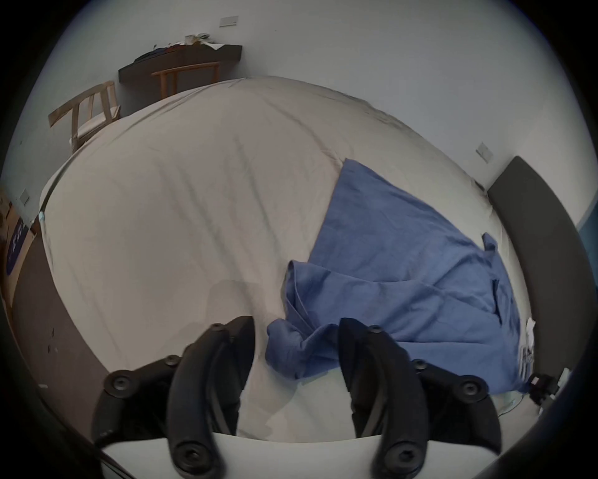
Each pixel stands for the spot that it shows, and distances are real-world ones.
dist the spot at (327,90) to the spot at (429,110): 71.1cm
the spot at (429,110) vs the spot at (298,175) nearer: the spot at (298,175)
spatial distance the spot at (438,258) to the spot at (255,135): 38.5cm
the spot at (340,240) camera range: 20.6cm
